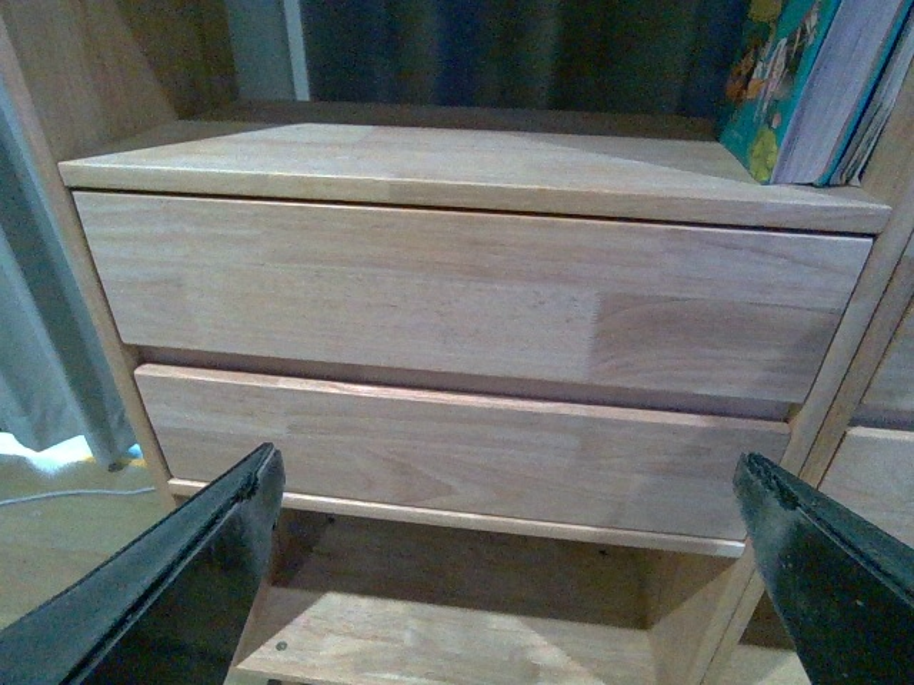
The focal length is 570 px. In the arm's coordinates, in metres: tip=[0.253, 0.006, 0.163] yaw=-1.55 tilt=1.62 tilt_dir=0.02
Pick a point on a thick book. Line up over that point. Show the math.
Thick book: pixel (810, 60)
Spot straight below the gripper: (493, 615)
Error right in the image ≈ 0.199 m
Error up in the image ≈ 0.295 m
Image right, in the arm's axes = (cos(yaw), sin(yaw)) = (cos(-1.55), sin(-1.55)) = (0.021, -1.000)
Image up, in the arm's axes = (-sin(yaw), cos(yaw)) = (1.000, 0.021)
Move = error right × image right + error up × image up = 0.199 × (0.021, -1.000) + 0.295 × (1.000, 0.021) = (0.299, -0.193) m
New position = tip + move = (0.253, 0.006) + (0.299, -0.193) = (0.552, -0.187) m
Length of the move = √(0.299² + (-0.193)²) = 0.356 m
Lined up before the move (within 0.02 m)? 0.356 ≥ 0.02, so no
